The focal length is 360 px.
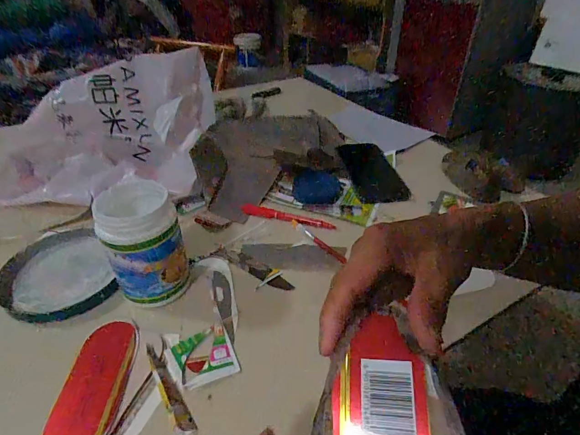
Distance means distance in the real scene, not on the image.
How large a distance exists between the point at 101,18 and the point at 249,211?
0.38m

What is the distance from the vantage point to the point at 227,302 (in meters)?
0.38

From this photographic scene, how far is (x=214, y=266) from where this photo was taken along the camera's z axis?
16.61 inches

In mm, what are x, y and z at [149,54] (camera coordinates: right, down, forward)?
(-223, -260, 579)

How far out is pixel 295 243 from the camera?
454mm

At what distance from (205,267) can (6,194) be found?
32.0 cm

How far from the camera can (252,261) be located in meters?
0.43

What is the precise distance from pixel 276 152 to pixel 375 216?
203mm

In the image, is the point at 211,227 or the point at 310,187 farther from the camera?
the point at 310,187

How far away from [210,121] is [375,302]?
1.593 ft

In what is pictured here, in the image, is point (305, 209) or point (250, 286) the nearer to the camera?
point (250, 286)

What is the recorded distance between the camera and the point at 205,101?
0.61 metres

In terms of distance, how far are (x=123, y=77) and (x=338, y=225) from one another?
0.42 meters

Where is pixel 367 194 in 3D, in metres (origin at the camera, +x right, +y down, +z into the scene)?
(0.115, -0.034, 0.542)

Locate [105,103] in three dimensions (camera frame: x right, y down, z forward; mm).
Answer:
(-296, -182, 583)

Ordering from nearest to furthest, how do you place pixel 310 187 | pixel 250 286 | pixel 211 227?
1. pixel 250 286
2. pixel 211 227
3. pixel 310 187

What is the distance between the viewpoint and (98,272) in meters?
0.40

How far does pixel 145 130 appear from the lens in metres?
0.60

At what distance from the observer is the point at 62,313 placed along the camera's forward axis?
14.14 inches

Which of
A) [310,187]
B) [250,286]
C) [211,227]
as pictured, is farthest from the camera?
[310,187]

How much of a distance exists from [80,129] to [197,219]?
0.26 m

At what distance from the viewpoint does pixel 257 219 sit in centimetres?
48.6

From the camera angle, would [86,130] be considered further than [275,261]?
Yes
